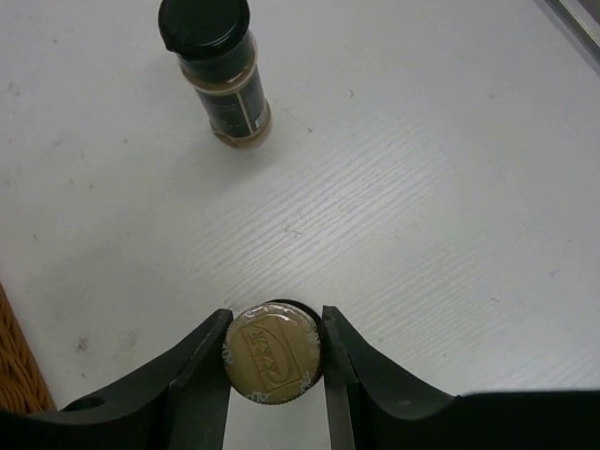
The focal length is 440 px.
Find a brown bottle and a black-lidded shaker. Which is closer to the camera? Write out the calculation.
Brown bottle: at (273, 355), depth ≈ 12.0 cm
Black-lidded shaker: at (214, 66), depth ≈ 20.2 cm
Compare the depths: 12.0 < 20.2
Closer: brown bottle
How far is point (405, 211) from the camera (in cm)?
27.9
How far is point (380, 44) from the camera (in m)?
0.299
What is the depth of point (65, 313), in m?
0.281
